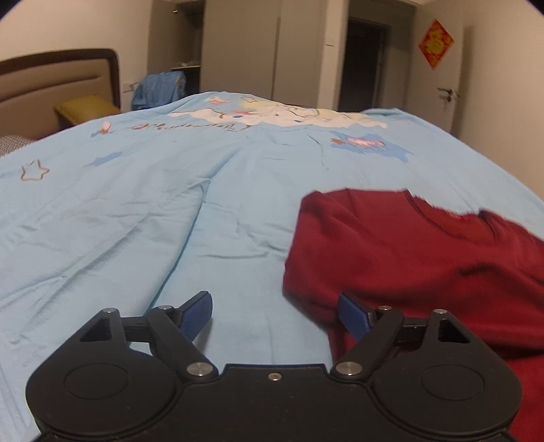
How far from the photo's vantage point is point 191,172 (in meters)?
0.355

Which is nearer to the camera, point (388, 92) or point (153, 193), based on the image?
point (153, 193)

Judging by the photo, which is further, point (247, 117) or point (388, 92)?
point (388, 92)

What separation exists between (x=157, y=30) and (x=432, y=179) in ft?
9.805

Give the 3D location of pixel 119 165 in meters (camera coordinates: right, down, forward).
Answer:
(-0.300, -0.128, 0.406)

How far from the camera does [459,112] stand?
1.867m

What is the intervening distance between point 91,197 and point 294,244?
11.34 inches

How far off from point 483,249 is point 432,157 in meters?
0.484

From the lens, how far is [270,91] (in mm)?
2417

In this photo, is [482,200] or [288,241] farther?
[482,200]

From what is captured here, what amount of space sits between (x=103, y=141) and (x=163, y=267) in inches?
24.00

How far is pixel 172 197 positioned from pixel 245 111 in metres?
0.975

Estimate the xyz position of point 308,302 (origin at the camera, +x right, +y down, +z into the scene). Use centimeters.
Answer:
(2.2, 5.0, 17.5)

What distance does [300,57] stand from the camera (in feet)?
7.185

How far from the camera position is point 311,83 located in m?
2.345

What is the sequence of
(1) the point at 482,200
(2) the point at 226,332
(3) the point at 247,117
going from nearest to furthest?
(2) the point at 226,332 < (1) the point at 482,200 < (3) the point at 247,117

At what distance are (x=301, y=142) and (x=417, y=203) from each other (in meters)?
0.359

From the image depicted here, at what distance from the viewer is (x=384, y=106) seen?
3.391 metres

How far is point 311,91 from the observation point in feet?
7.861

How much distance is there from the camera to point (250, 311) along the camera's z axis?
6.92 inches

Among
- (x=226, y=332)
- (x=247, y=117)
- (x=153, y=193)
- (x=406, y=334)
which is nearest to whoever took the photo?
(x=406, y=334)

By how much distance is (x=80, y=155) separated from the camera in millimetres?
451

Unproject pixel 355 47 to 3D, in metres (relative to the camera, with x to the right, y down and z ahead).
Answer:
(1.307, -3.077, 3.253)
